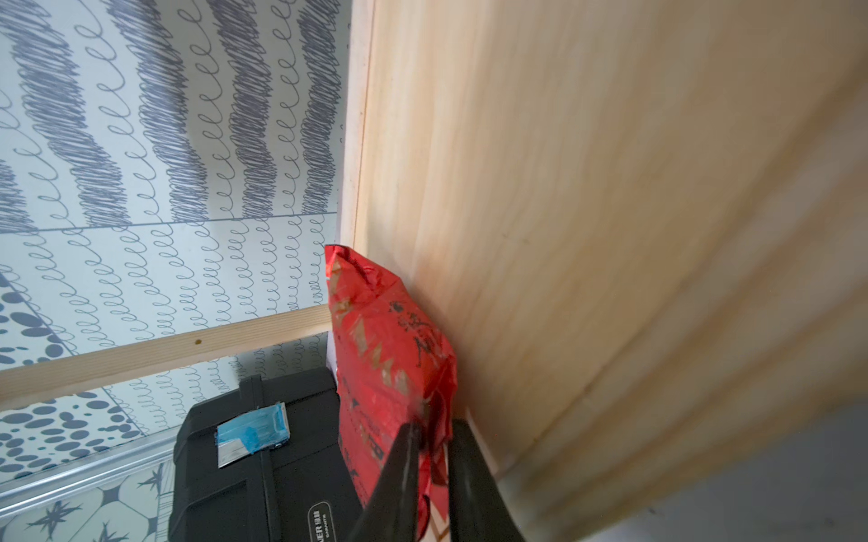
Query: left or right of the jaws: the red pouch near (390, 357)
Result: Left.
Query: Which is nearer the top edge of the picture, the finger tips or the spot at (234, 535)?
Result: The finger tips.
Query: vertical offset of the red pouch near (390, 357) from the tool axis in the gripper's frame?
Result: Up 22 millimetres.
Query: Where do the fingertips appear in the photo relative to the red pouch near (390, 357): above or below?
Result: Below.
